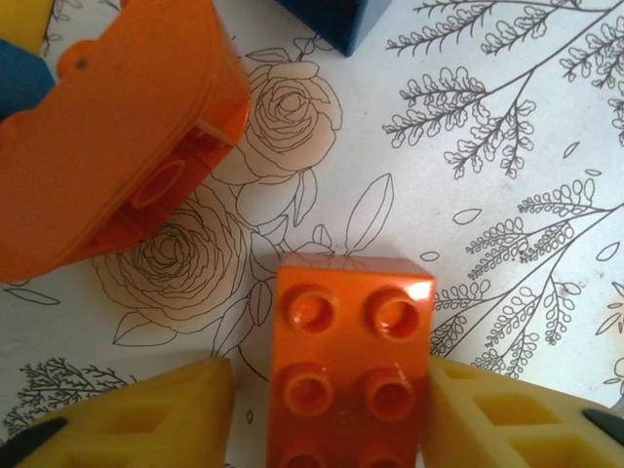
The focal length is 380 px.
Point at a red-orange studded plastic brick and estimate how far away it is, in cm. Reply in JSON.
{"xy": [352, 326], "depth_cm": 7.5}
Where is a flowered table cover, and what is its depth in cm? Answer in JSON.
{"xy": [455, 148], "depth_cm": 9.0}
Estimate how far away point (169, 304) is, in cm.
9.4
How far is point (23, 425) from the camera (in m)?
0.10
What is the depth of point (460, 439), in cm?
6.4
